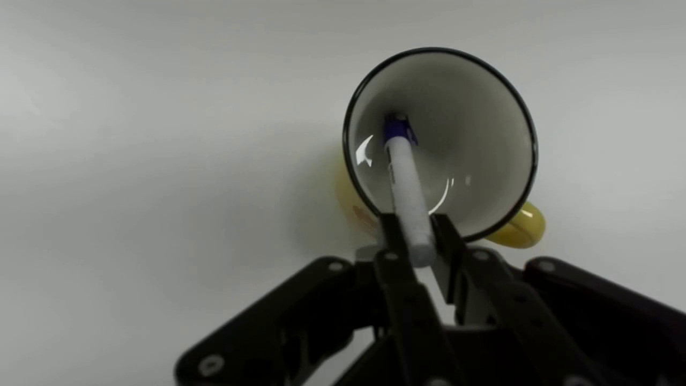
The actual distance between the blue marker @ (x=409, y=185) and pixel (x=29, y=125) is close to 233 mm.
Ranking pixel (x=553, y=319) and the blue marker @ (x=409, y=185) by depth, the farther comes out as the blue marker @ (x=409, y=185).
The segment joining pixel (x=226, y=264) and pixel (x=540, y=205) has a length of 215 mm.
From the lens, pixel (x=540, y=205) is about 276 mm away.
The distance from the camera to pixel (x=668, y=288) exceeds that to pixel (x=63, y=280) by 51 mm.
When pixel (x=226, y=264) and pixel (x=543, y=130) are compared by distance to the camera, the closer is pixel (x=226, y=264).
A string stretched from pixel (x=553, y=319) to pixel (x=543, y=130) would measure 228 mm.
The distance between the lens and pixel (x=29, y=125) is 239 mm.
